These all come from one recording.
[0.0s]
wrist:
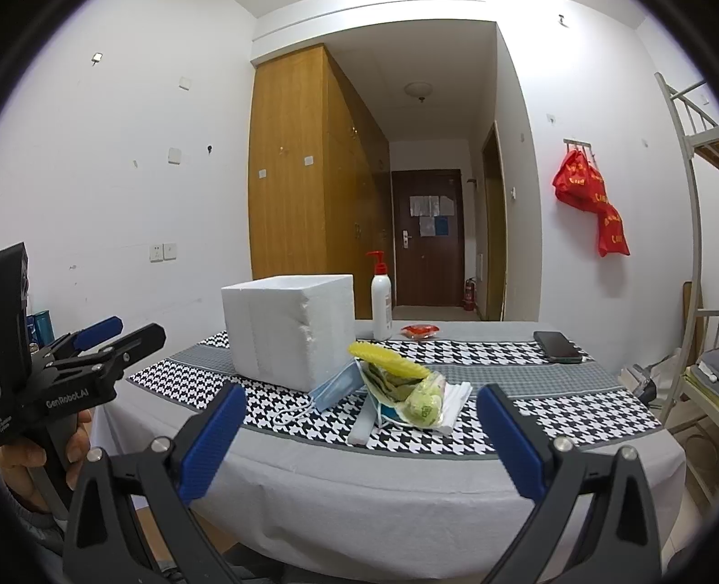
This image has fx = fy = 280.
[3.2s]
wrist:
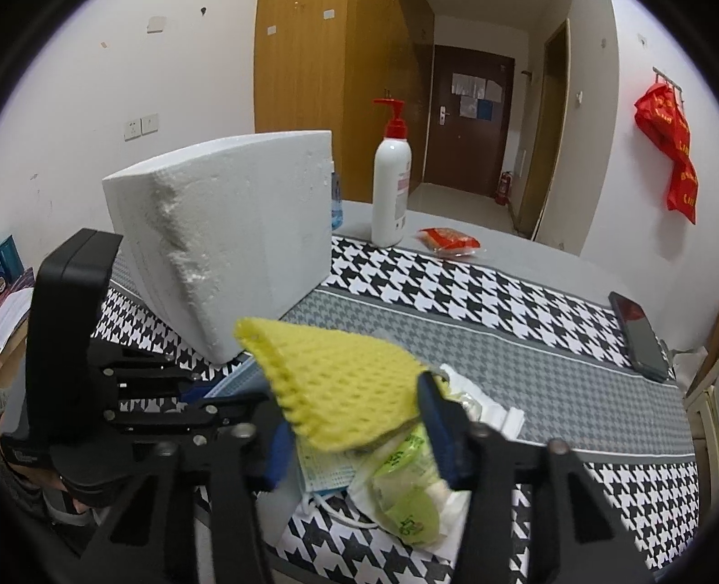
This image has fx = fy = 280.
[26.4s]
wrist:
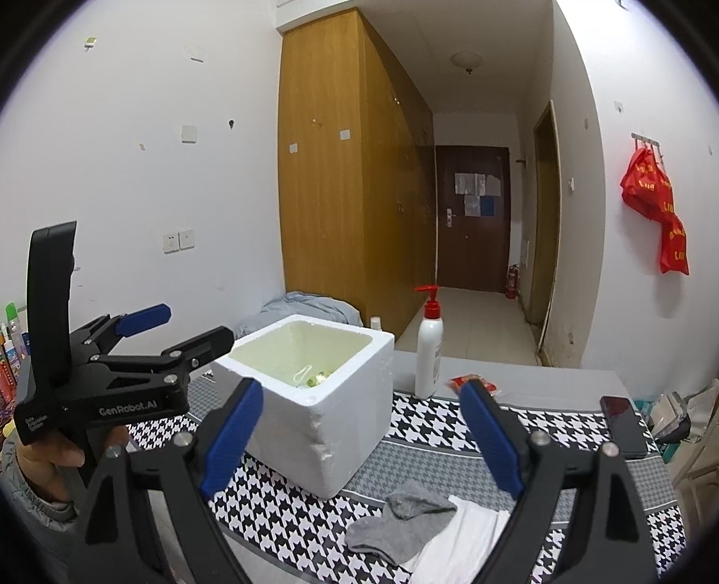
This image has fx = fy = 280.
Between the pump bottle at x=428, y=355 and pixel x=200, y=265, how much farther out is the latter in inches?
~30.4 in
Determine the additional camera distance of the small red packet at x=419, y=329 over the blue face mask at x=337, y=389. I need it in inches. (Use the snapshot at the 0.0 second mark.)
~9.9 in
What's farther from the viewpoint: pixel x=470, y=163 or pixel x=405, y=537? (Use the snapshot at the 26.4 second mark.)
Pixel x=470, y=163
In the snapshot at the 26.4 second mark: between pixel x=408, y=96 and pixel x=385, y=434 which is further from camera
Pixel x=408, y=96
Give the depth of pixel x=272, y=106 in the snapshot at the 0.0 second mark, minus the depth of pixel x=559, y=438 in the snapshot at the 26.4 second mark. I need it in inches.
51.9 in
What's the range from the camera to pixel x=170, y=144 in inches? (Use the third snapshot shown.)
~36.0 in
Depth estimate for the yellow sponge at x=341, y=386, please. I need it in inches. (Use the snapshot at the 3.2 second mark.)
~4.1 in
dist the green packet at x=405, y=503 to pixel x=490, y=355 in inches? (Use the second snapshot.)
~6.2 in
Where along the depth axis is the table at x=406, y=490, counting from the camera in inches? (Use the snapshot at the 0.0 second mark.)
~8.0 in
